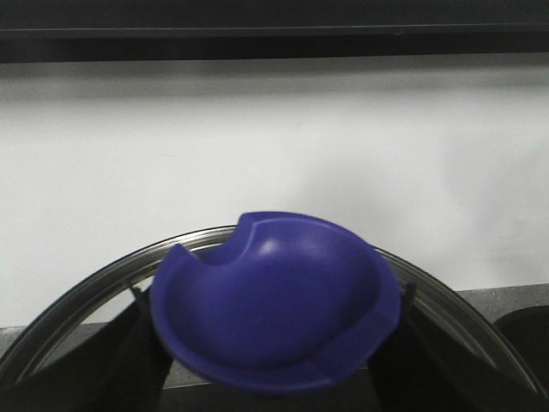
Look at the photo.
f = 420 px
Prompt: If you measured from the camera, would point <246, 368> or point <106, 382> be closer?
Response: point <106, 382>

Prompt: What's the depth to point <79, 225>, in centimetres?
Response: 43.4 cm

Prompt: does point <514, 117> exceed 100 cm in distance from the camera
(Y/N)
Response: N

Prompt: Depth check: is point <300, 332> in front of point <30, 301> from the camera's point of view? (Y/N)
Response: Y

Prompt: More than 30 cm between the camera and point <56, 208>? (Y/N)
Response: Y

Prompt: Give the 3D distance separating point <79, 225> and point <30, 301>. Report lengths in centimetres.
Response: 12.1 cm

